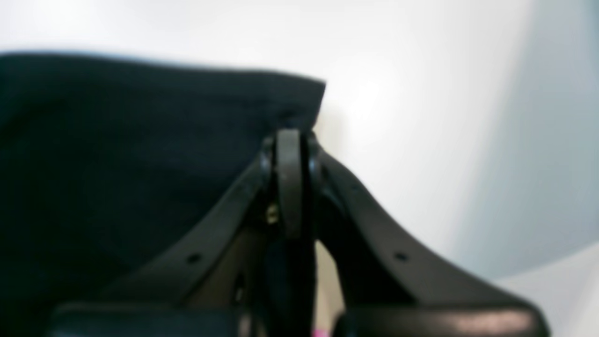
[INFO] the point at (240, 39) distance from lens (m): 0.135
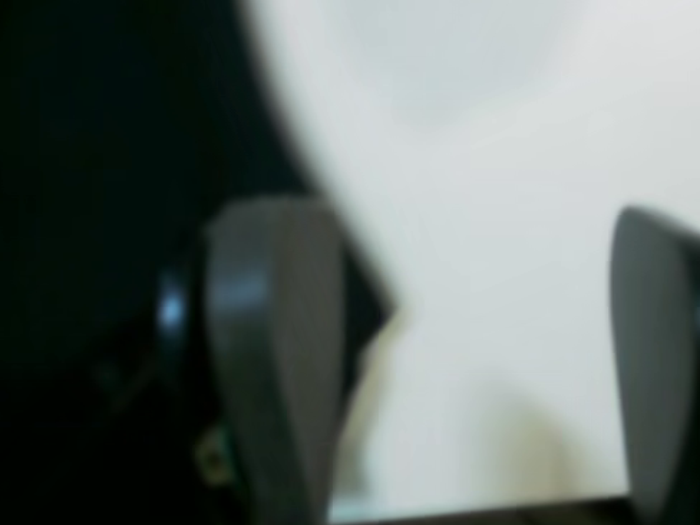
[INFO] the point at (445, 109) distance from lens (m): 0.183
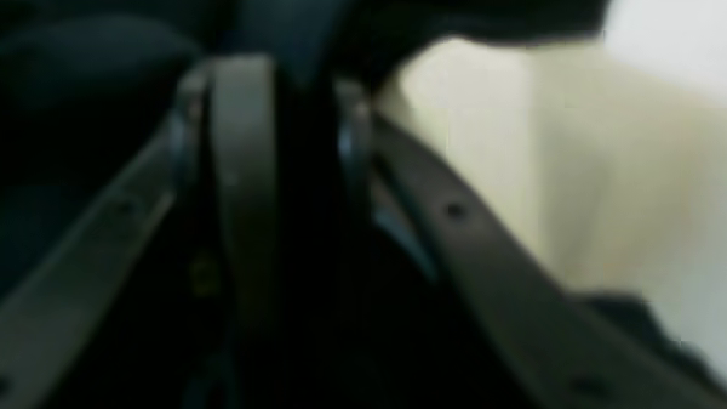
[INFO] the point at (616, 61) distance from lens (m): 0.237
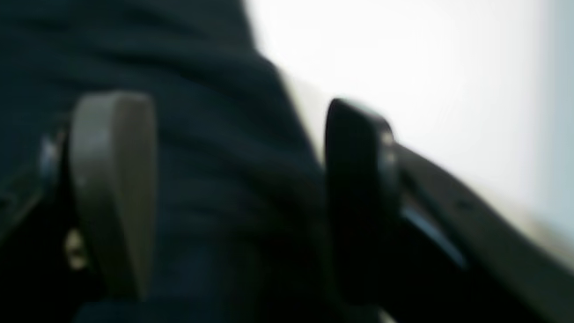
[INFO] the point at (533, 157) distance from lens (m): 0.157
